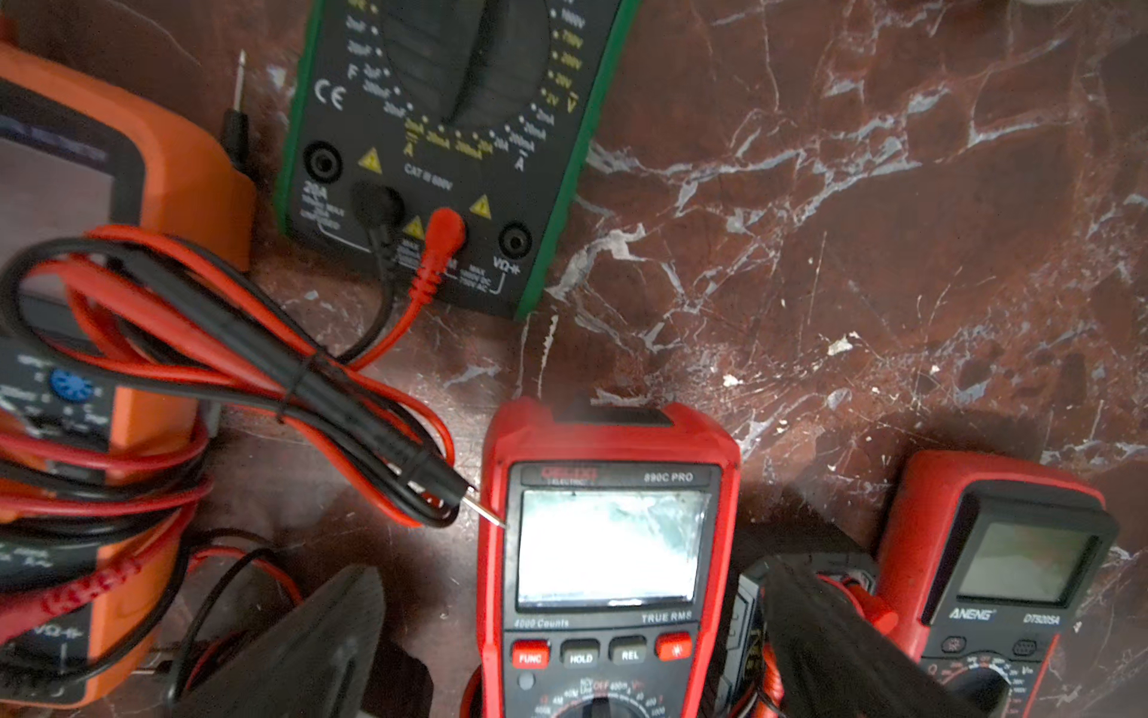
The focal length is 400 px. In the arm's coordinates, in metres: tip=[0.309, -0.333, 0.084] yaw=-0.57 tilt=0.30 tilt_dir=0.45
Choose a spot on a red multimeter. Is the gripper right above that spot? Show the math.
Red multimeter: pixel (611, 487)
Going straight down, the gripper lands at: (558, 521)
Error right in the picture: about 0.016 m
Error up in the picture: about 0.009 m
Picture right, in the arm's axes = (cos(yaw), sin(yaw)) = (cos(-0.57), sin(-0.57)) = (0.842, -0.540)
Picture up, in the arm's axes = (-sin(yaw), cos(yaw)) = (0.540, 0.842)
Move = error right * picture right + error up * picture up = 0.016 * (0.842, -0.540) + 0.009 * (0.540, 0.842) = (0.018, -0.001) m
Goal = tip + move = (0.309, -0.333) + (0.018, -0.001) = (0.327, -0.334) m
Distance to move = sqrt(0.018^2 + (-0.001)^2) = 0.018 m
Lined up (within 0.02 m)? 0.018 < 0.02, so yes
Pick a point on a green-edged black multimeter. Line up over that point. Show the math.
Green-edged black multimeter: pixel (448, 98)
Going straight down, the gripper lands at: (558, 521)
Error right in the picture: about -0.026 m
Error up in the picture: about 0.111 m
Picture right, in the arm's axes = (cos(yaw), sin(yaw)) = (cos(-0.57), sin(-0.57)) = (0.842, -0.540)
Picture up, in the arm's axes = (-sin(yaw), cos(yaw)) = (0.540, 0.842)
Move = error right * picture right + error up * picture up = -0.026 * (0.842, -0.540) + 0.111 * (0.540, 0.842) = (0.038, 0.108) m
Goal = tip + move = (0.309, -0.333) + (0.038, 0.108) = (0.347, -0.225) m
Distance to move = sqrt(0.038^2 + 0.108^2) = 0.114 m
Lined up before the move (within 0.02 m)? 0.114 >= 0.02, so no
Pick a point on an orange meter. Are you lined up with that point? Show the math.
Orange meter: pixel (101, 160)
Going straight down, the gripper lands at: (558, 521)
Error right in the picture: about -0.101 m
Error up in the picture: about 0.091 m
Picture right, in the arm's axes = (cos(yaw), sin(yaw)) = (cos(-0.57), sin(-0.57)) = (0.842, -0.540)
Picture up, in the arm's axes = (-sin(yaw), cos(yaw)) = (0.540, 0.842)
Move = error right * picture right + error up * picture up = -0.101 * (0.842, -0.540) + 0.091 * (0.540, 0.842) = (-0.036, 0.131) m
Goal = tip + move = (0.309, -0.333) + (-0.036, 0.131) = (0.273, -0.202) m
Distance to move = sqrt((-0.036)^2 + 0.131^2) = 0.136 m
Lined up (within 0.02 m)? 0.136 >= 0.02, so no
